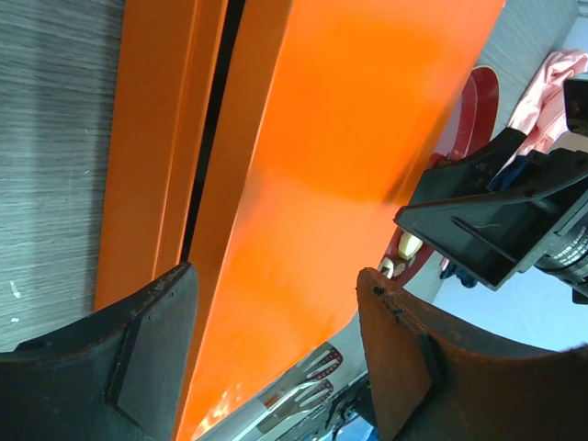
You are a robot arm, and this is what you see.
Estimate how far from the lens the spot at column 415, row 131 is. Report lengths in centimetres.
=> 25.1
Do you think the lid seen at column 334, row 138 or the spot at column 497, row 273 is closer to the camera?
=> lid seen at column 334, row 138
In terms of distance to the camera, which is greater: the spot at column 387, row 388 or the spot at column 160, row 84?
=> spot at column 160, row 84
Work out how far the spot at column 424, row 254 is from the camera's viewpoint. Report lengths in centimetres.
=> 59.5
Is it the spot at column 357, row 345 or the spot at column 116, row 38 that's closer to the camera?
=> spot at column 116, row 38
